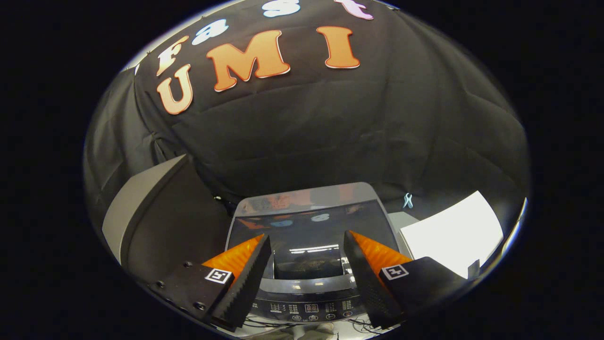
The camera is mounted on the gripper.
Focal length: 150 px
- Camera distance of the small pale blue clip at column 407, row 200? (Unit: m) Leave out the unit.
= 1.047
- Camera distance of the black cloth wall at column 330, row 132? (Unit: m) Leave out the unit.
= 0.745
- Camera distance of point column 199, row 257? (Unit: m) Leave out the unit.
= 0.243
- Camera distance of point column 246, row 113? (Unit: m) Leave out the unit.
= 0.664
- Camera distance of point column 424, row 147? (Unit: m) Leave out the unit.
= 0.747
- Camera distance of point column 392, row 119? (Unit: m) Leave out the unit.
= 0.679
